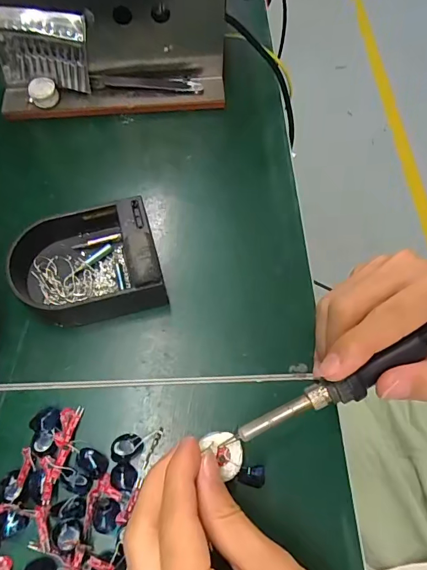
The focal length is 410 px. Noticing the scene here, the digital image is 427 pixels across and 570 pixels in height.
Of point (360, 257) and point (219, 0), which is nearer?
point (219, 0)

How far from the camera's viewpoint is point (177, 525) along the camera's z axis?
6.90 inches

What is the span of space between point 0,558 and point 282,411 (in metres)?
0.18

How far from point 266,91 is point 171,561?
1.225 feet

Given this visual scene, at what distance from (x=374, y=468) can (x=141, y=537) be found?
310mm

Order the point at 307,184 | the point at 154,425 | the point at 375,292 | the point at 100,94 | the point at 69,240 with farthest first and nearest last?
the point at 307,184, the point at 100,94, the point at 69,240, the point at 154,425, the point at 375,292

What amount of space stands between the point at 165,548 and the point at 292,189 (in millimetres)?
261

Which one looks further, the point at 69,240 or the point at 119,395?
the point at 69,240

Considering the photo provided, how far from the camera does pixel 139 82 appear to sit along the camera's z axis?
36.3cm

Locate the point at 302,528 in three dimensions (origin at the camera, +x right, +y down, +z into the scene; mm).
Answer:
(54, 147, 249)

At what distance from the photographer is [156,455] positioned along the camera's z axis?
0.25 m

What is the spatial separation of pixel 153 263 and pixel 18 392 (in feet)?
0.40

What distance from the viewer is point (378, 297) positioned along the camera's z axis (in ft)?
0.76

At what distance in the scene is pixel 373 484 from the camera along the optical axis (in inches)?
16.27

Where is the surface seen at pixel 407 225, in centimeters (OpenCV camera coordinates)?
(47.1, -14.4, 101.3)

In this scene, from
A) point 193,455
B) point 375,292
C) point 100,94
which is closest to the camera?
point 193,455

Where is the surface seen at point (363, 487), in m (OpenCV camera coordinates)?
(0.150, 0.203, 0.416)

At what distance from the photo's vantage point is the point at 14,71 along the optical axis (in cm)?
34.6

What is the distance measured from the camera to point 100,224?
311 millimetres

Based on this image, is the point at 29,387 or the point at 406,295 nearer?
the point at 406,295

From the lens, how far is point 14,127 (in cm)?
35.7

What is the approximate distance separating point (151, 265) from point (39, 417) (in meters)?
0.12

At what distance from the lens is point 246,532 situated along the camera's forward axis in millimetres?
188
